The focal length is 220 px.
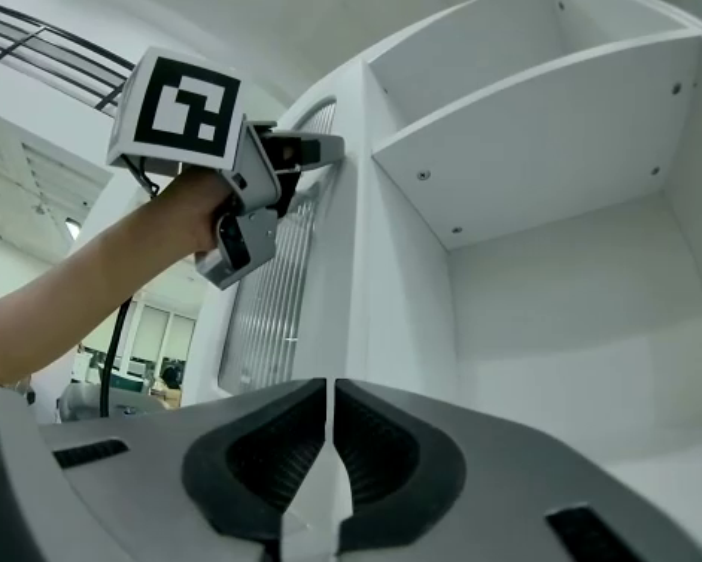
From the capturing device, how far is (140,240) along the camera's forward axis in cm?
12.2

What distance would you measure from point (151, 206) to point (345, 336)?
0.553 feet

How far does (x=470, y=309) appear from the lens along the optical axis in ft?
1.079

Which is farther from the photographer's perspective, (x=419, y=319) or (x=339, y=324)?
(x=419, y=319)

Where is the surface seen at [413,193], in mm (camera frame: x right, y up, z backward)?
(78, 107, -262)

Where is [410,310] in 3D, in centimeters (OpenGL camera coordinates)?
(5.7, -2.9, -21.3)

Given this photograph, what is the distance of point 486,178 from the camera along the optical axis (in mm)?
229

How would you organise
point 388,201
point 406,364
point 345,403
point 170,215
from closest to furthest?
point 345,403, point 170,215, point 406,364, point 388,201

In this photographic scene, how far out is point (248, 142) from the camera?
0.119 m

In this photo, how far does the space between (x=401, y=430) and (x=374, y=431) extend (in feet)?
0.051

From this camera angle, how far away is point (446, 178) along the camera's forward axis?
0.238 meters

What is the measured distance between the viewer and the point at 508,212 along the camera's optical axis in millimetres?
278

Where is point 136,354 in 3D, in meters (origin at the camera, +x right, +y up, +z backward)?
(-5.203, -1.859, -4.038)

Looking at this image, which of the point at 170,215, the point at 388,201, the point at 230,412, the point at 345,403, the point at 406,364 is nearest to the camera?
the point at 230,412

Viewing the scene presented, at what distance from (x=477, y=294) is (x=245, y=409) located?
13.78 inches

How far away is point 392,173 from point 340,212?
0.091 meters

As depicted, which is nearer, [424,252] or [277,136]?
[277,136]

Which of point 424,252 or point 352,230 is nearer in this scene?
point 352,230

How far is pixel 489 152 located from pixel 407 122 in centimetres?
28.5

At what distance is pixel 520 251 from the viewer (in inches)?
11.89

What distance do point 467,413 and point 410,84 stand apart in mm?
548

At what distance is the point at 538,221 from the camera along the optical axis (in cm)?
28.2

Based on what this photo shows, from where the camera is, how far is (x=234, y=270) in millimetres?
166
